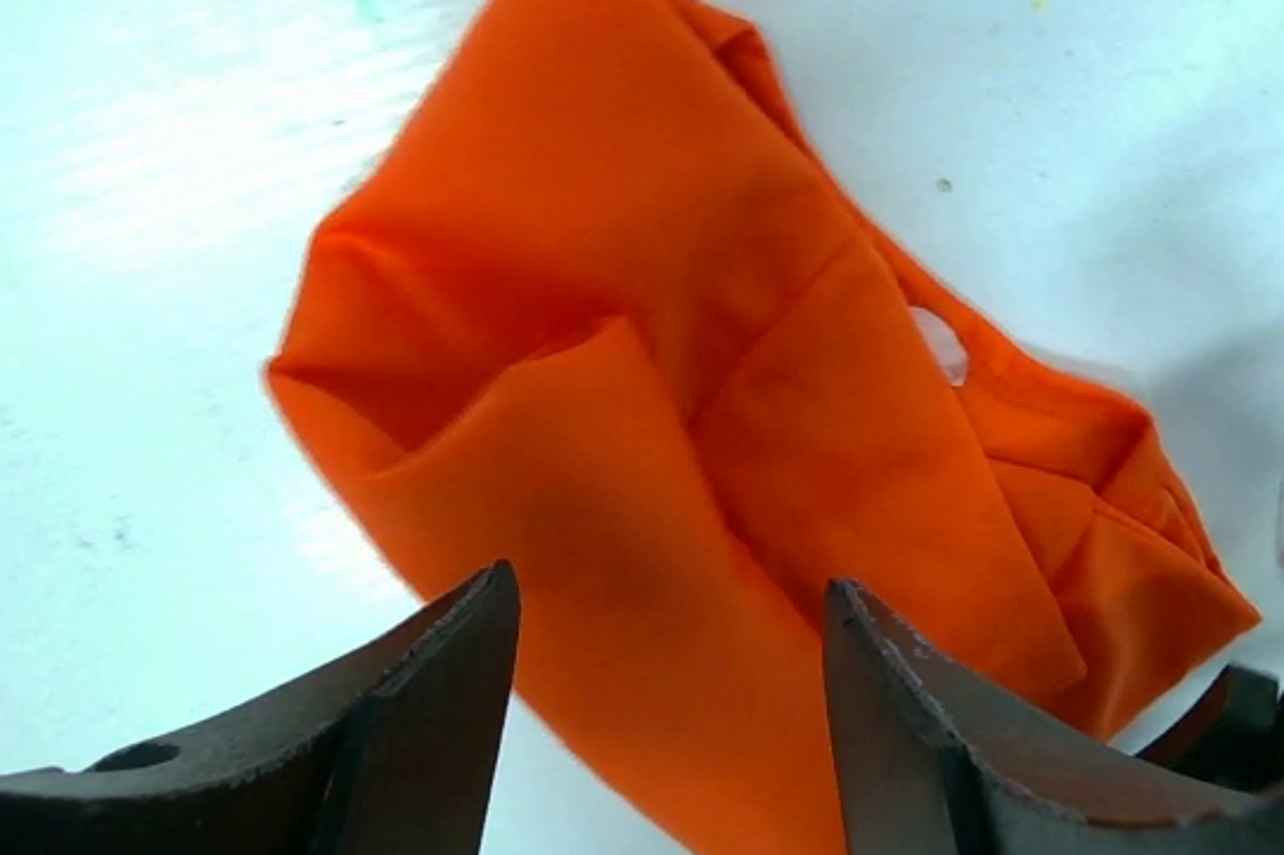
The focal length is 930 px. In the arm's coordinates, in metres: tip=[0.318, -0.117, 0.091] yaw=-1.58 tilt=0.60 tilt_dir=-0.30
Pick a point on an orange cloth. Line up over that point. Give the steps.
Orange cloth: pixel (605, 349)
Going straight down, the gripper lands at: (630, 486)
Error right in the picture ≈ -0.004 m
Error up in the picture ≈ 0.029 m
Picture right, in the arm's axes = (cos(yaw), sin(yaw)) = (cos(-1.58), sin(-1.58)) = (-0.009, -1.000)
Picture up, in the arm's axes = (-sin(yaw), cos(yaw)) = (1.000, -0.009)
Move = error right · picture right + error up · picture up = -0.004 · (-0.009, -1.000) + 0.029 · (1.000, -0.009) = (0.029, 0.004) m
Target = tip + move = (0.318, -0.117) + (0.029, 0.004) = (0.347, -0.113) m
Distance to move = √(0.029² + 0.004²) = 0.029 m
Lined up to begin with (within 0.02 m)? 0.029 ≥ 0.02, so no
